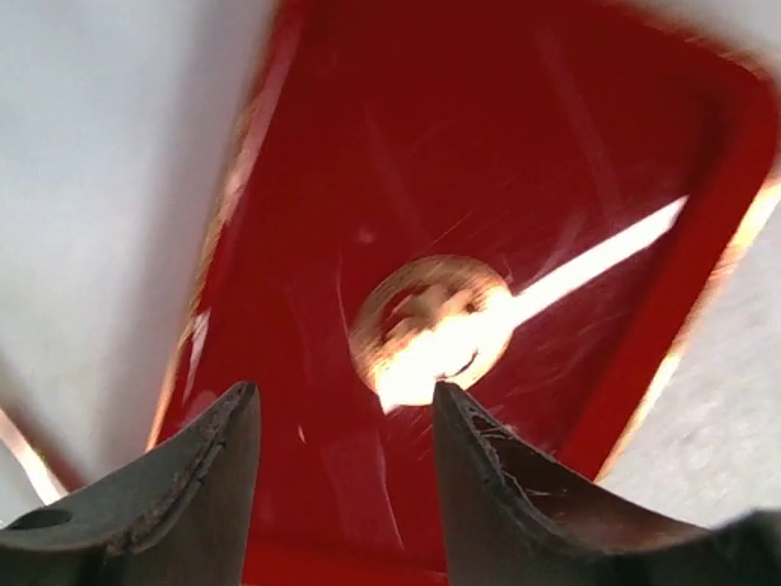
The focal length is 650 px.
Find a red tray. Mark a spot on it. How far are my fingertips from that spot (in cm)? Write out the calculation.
Where the fingertips would meet: pixel (345, 396), depth ≈ 14.9 cm
Red tray: pixel (509, 143), depth ≈ 21.4 cm
Ahead = object depth − fingertip depth = 21.4 − 14.9 = 6.5 cm
Right of the fingertips ≈ 5.3 cm
Down from the fingertips ≈ -7.5 cm
Distance = √(ahead² + right² + down²) = √(6.5² + 5.3² + (-7.5)²) = 11.3 cm
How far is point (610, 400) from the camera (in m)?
0.260
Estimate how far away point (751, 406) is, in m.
0.272
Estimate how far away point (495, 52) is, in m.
0.201
